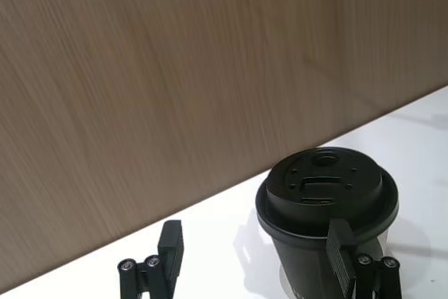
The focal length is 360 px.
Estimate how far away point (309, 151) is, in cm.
23.9
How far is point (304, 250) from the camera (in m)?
0.192
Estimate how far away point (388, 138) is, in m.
0.430
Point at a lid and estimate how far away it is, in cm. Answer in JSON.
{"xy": [318, 185], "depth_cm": 20.8}
